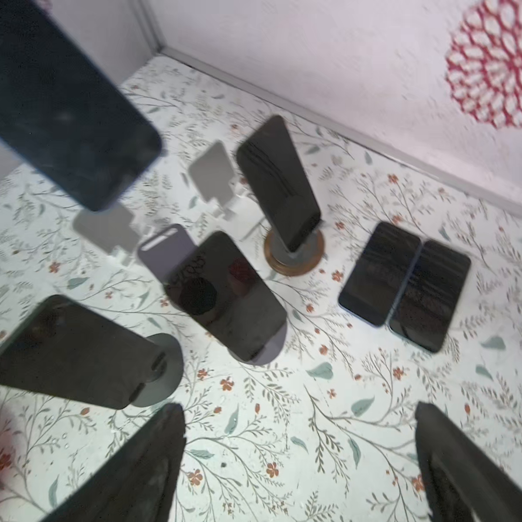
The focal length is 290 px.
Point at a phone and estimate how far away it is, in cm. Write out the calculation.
Position in the image: (368, 294)
Opposite edges: (358, 316), (401, 229)
Size in pixels = √((401 − 358)² + (316 − 229)²) = 97 px
True size ≈ 14.3 cm
Distance from the camera = focal length × true size ÷ size in pixels = 290 × 14.3 ÷ 97 = 42.8 cm
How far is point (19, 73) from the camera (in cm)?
16.8
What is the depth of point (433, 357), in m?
0.37
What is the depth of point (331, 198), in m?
0.48
